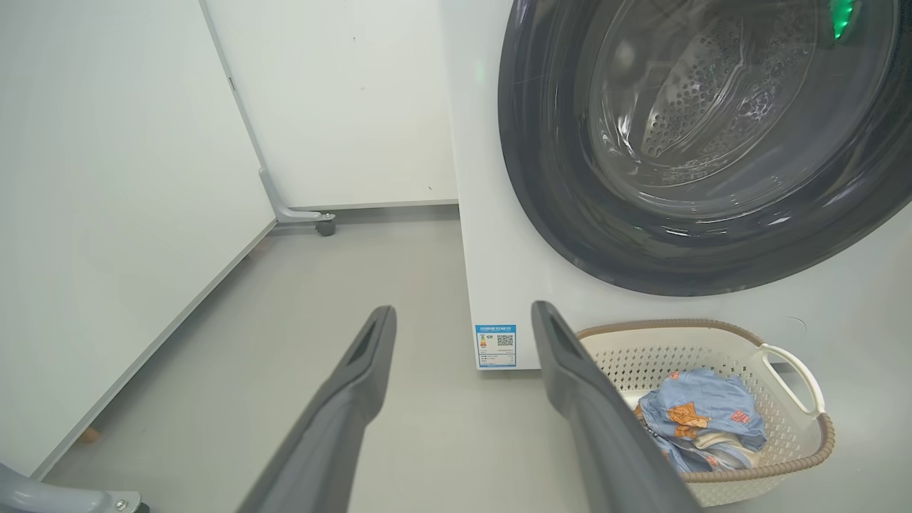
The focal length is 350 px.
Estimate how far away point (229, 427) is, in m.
0.57
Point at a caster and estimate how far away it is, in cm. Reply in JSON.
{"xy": [324, 226], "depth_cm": 107.6}
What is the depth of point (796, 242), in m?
0.39
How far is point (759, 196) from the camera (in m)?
0.41
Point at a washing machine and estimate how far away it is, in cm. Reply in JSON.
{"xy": [682, 129], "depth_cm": 41.3}
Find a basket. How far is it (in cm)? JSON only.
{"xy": [650, 348], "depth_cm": 53.2}
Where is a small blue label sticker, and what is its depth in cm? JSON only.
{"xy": [495, 335], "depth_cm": 56.0}
